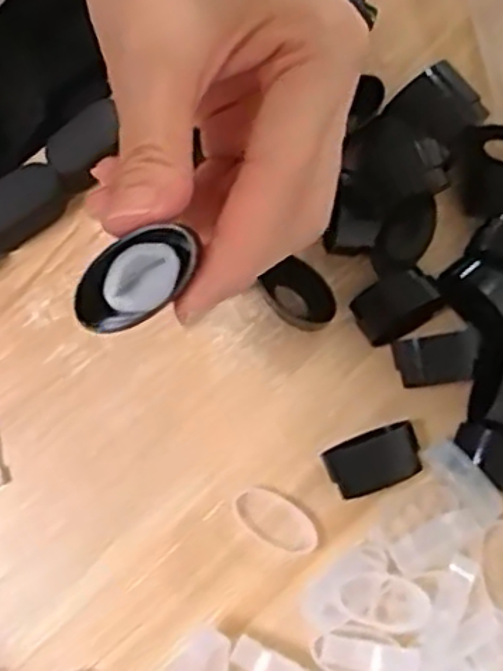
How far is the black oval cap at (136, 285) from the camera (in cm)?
20.4
